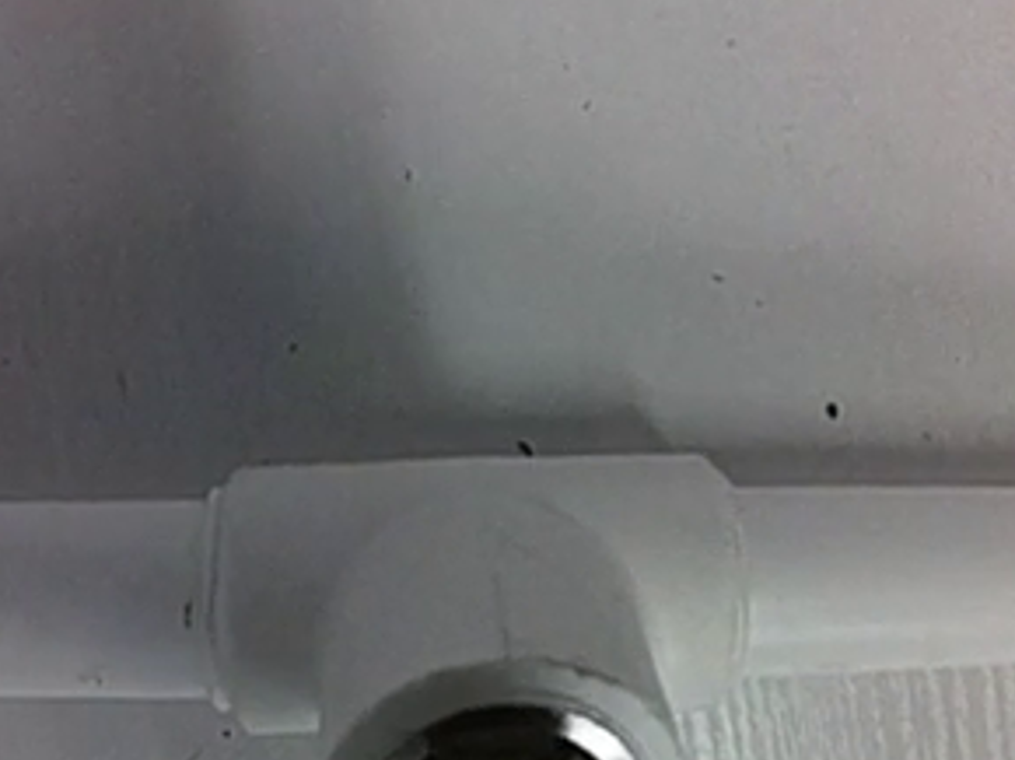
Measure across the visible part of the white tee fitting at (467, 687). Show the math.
Actual size: about 6.7 cm
Opposite edges: (221, 698), (735, 677)
Size in the image = sqrt((735 - 221)^2 + (698 - 677)^2) = 514 px
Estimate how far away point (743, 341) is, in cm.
17.1
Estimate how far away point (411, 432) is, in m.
0.17
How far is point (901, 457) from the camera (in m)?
0.17
